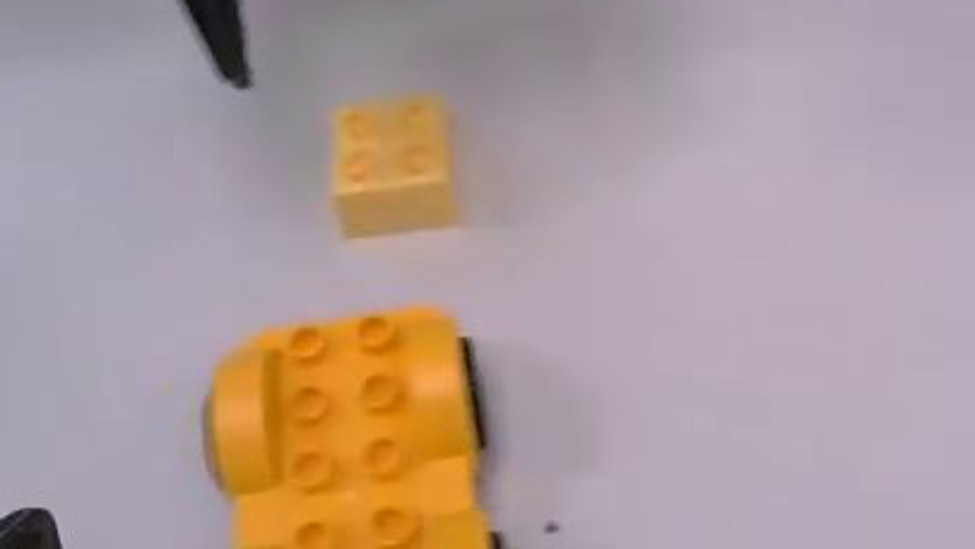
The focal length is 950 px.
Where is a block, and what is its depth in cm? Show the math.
Location: (393, 179)
Endpoints: (384, 99), (399, 233)
Size in pixels = √((399 - 384)² + (233 - 99)²) = 135 px
Real size ≈ 4.0 cm
Distance = focal length · real size / size in pixels = 950 · 4.0 / 135 = 28.1 cm
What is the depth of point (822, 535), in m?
0.210
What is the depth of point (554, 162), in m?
0.285
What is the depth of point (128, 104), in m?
0.312
